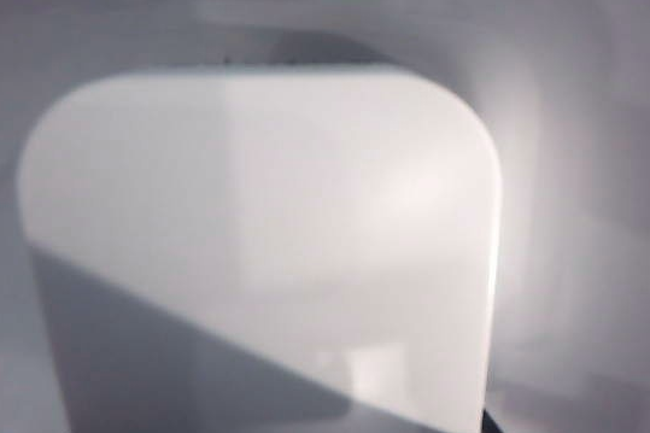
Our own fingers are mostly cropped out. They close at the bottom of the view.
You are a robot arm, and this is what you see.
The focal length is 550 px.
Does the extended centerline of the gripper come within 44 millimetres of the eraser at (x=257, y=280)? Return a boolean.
true
